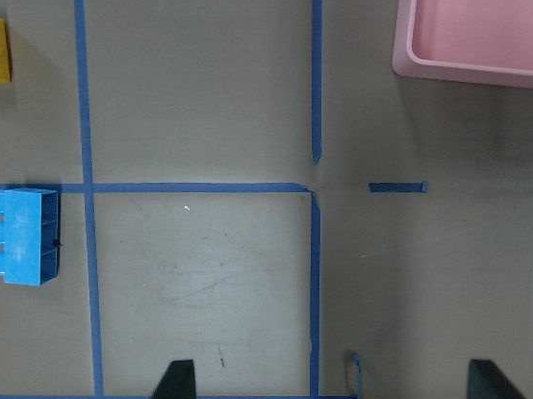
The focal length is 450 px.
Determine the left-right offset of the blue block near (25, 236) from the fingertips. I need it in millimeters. Left 289 mm
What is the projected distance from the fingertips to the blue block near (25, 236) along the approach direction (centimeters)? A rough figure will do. ~28 cm
